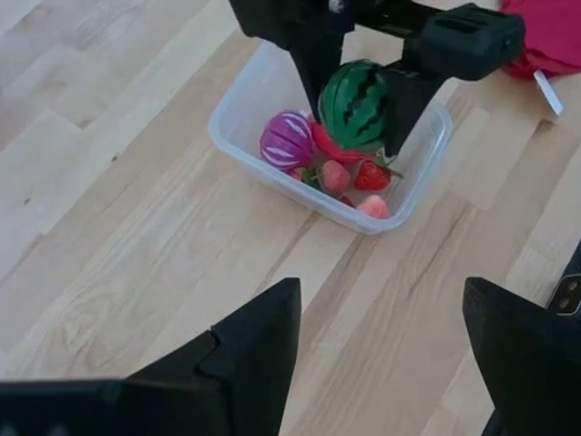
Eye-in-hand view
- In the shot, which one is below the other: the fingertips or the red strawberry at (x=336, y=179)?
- The fingertips appear below the red strawberry at (x=336, y=179) in the shot.
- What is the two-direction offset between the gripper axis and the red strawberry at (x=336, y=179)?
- It's 23 millimeters left and 28 millimeters down in the gripper's frame.
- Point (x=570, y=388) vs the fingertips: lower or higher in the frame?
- In the frame, point (x=570, y=388) appears lower than the fingertips.
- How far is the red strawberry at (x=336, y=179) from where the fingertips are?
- 267 millimeters, roughly.
